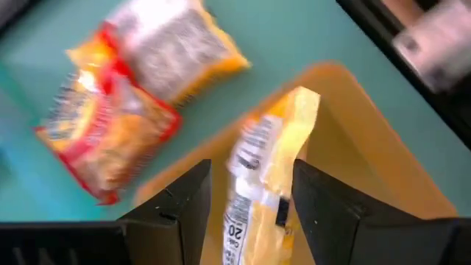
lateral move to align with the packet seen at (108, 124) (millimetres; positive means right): -121
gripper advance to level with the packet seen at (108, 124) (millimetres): 102
